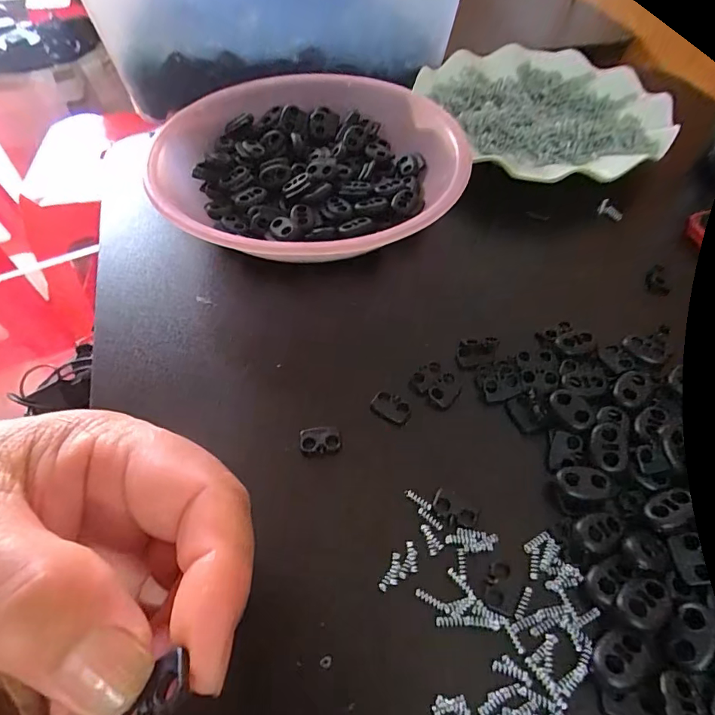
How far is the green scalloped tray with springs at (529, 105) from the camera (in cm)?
35.4
